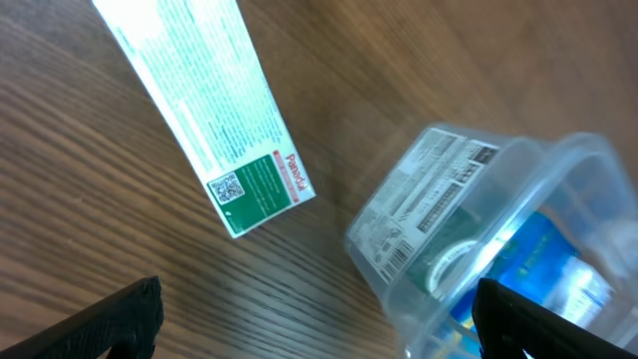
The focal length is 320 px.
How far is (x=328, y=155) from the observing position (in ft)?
0.668

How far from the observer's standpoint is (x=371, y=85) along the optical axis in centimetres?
19.7

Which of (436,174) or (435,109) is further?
(435,109)

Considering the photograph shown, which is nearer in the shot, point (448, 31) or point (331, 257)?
point (448, 31)

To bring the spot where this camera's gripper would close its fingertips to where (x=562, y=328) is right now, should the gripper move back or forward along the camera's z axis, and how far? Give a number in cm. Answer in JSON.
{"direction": "back", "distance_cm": 3.1}

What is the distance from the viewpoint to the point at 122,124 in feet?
0.520

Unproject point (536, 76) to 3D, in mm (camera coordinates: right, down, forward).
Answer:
(163, -78, 241)

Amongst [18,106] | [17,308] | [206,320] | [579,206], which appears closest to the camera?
[18,106]

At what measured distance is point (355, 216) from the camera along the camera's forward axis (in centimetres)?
22.8

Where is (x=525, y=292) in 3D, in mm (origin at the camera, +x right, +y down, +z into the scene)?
(172, 94, 267)

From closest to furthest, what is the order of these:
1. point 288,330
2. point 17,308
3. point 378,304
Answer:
point 17,308 < point 288,330 < point 378,304

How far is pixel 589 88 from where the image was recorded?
26.5 centimetres

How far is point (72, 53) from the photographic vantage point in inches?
5.59

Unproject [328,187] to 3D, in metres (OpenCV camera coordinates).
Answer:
(0.006, 0.005, 0.212)

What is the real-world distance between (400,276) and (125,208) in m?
0.149

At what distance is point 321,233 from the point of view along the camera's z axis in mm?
223

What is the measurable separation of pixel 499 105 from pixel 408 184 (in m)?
0.106

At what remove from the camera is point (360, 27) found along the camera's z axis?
0.598 feet

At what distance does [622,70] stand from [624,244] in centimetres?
16.9

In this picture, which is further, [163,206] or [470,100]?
[470,100]

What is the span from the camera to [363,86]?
0.640ft

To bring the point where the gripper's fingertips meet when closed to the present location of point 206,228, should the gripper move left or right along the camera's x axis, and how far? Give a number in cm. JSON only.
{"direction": "left", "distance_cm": 6.7}

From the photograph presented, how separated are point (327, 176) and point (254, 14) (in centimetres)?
10.1

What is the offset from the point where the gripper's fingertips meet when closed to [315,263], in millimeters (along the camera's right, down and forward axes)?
(-2, 26, 135)

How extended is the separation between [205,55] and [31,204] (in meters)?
0.113

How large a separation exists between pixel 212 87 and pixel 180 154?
4.0 centimetres

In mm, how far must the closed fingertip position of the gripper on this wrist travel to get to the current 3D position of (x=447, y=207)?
94
